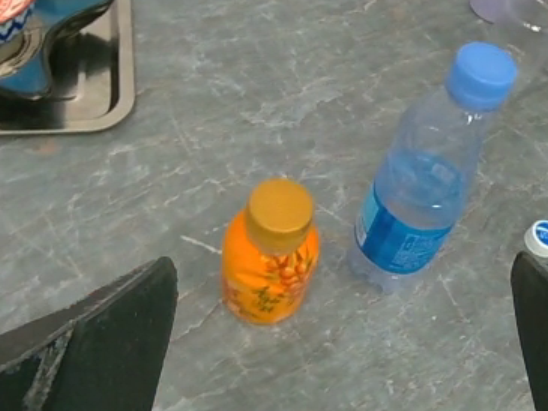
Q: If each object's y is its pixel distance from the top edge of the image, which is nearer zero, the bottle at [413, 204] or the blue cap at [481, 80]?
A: The blue cap
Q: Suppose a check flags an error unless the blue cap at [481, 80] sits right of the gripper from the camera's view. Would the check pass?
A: Yes
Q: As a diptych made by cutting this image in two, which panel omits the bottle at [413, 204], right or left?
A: Left
